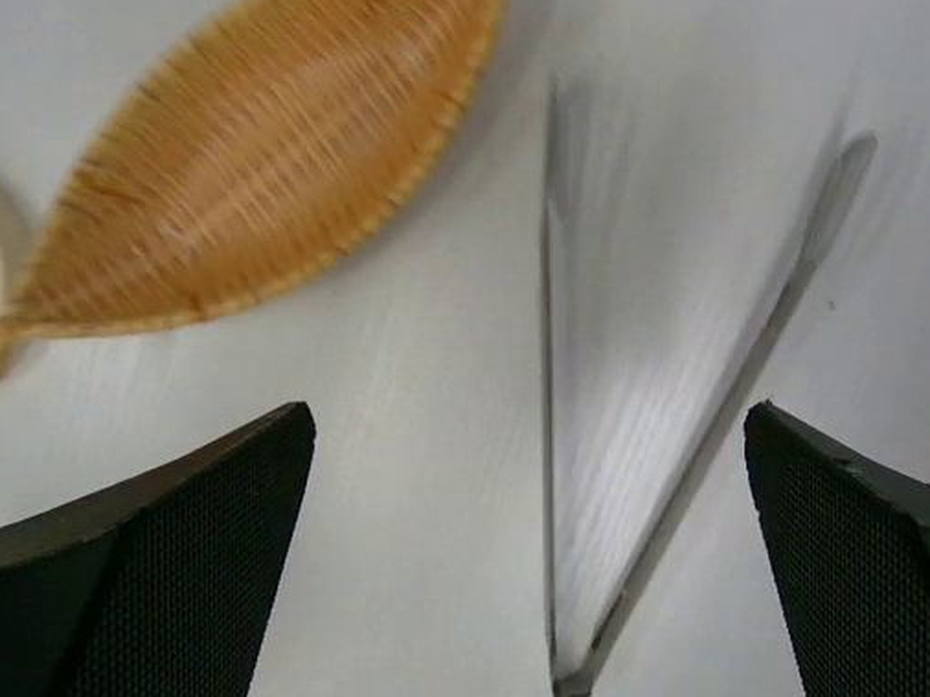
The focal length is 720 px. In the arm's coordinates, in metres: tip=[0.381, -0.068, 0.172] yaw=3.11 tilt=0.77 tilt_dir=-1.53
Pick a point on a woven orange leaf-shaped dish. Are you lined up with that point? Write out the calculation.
Woven orange leaf-shaped dish: pixel (282, 131)
Going straight down, the gripper lands at: (554, 329)
Offset right in the picture: about -0.118 m
Offset up in the picture: about 0.084 m
Picture right, in the arm's axes = (cos(yaw), sin(yaw)) = (cos(3.11), sin(3.11)) = (-1.000, 0.032)
Picture up, in the arm's axes = (-sin(yaw), cos(yaw)) = (-0.032, -1.000)
Move = offset right * picture right + offset up * picture up = -0.118 * (-1.000, 0.032) + 0.084 * (-0.032, -1.000) = (0.115, -0.088) m
Target = tip + move = (0.381, -0.068) + (0.115, -0.088) = (0.496, -0.156) m
Length of the move = sqrt(0.115^2 + (-0.088)^2) = 0.145 m
Lined up (within 0.02 m)? 0.145 >= 0.02, so no
